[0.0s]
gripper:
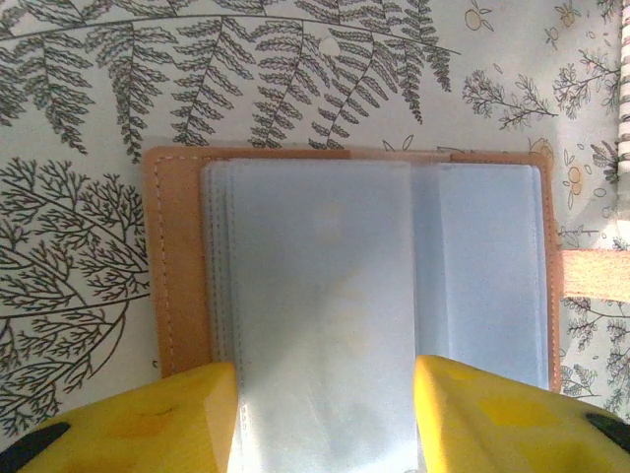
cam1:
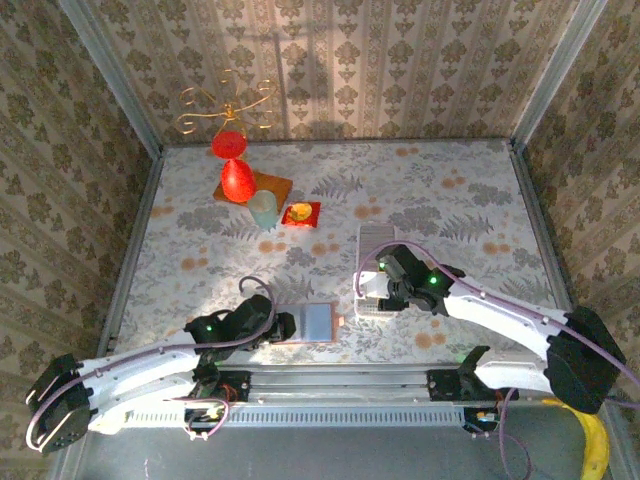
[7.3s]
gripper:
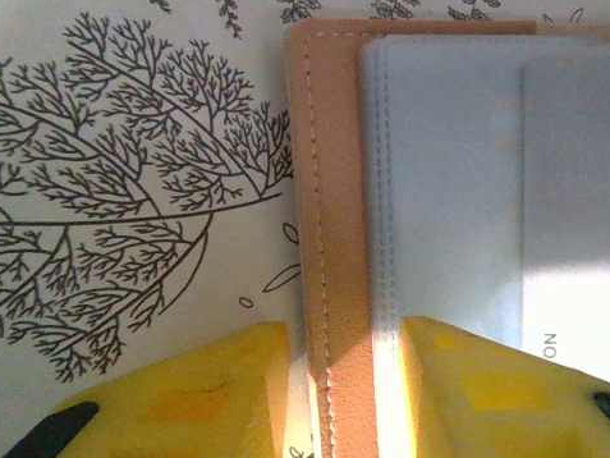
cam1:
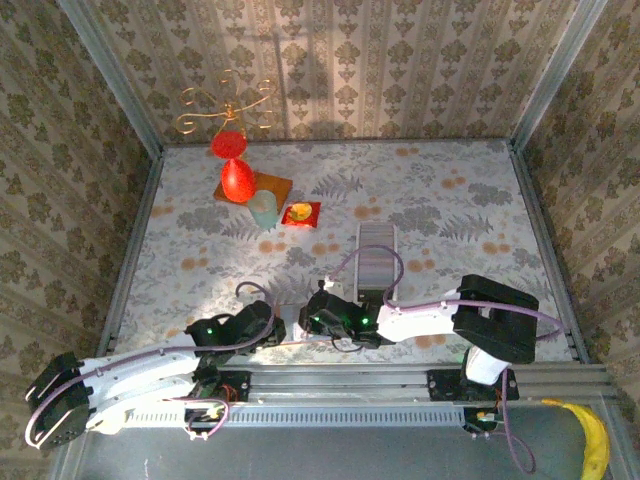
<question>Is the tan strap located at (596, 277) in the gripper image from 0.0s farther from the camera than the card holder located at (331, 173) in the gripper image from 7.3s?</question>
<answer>yes</answer>
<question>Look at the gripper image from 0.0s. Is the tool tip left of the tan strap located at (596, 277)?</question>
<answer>yes</answer>
